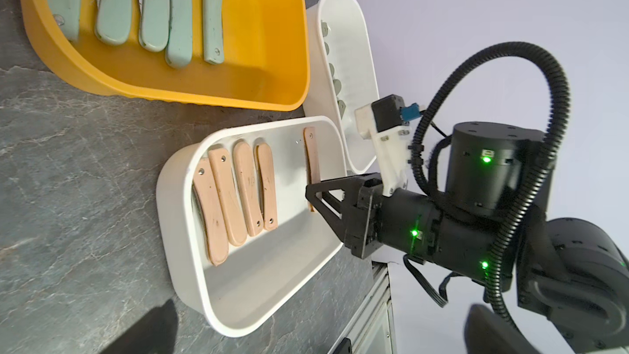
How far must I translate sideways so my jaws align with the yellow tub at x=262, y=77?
Left: 0.06 m
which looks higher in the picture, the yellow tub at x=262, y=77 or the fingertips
The yellow tub at x=262, y=77
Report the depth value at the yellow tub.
0.36 m
